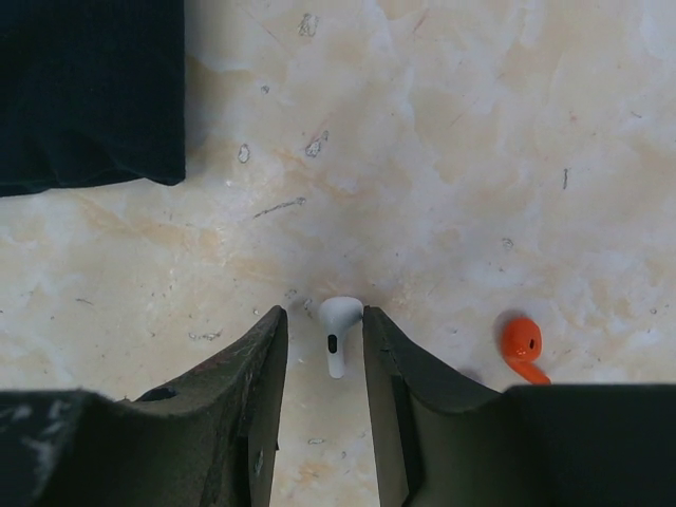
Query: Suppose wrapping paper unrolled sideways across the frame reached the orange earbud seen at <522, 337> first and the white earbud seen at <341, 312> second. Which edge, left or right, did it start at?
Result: Right.
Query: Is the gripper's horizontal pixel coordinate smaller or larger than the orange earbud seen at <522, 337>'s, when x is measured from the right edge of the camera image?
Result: Larger.
